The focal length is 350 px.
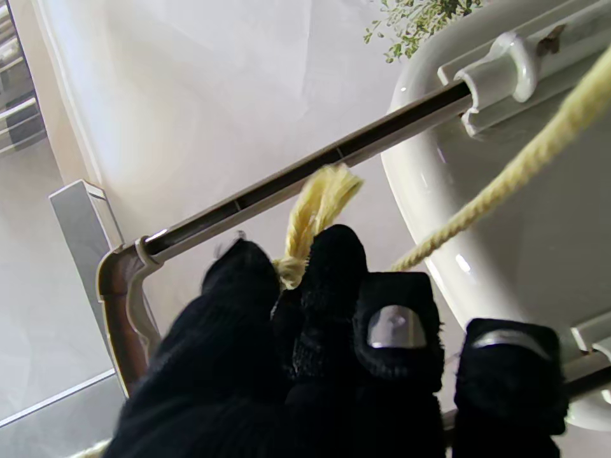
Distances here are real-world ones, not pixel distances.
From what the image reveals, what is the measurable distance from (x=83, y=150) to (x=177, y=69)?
0.416ft

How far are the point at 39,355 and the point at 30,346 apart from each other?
1.4 cm

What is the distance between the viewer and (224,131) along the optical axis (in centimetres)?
36.4

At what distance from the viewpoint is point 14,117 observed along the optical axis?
382mm

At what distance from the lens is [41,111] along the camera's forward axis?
37.7 cm

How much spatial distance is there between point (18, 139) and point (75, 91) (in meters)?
0.08

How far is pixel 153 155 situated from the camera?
362mm

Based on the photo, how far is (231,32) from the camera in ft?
1.25

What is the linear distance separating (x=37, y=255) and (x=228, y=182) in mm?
210

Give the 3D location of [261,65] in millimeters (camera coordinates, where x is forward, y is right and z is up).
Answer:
(372, -44, 169)

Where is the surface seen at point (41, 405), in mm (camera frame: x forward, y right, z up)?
(356, -269, -181)

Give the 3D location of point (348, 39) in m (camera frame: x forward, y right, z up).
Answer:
(0.374, 0.046, 0.199)

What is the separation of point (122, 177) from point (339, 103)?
232mm

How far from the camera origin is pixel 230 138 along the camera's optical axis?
0.36 meters

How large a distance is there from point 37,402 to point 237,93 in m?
0.38

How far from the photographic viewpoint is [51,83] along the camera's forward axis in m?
0.38

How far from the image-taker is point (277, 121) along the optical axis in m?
0.36

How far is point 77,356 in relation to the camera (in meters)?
0.35
